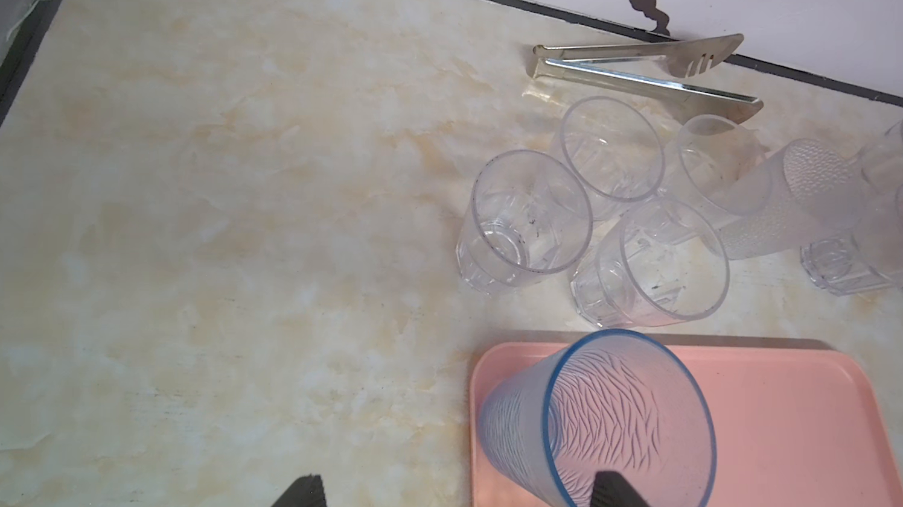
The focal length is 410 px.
Q: The frosted tumbler seen at column 607, row 405 would end up on which side, right or left, if the picture were turned through 360°?
A: right
Q: If the frosted tumbler seen at column 607, row 405 were knocked straight sideways toward the farther of the photo's left and right edges, which edge would it head for, left or right?
A: left
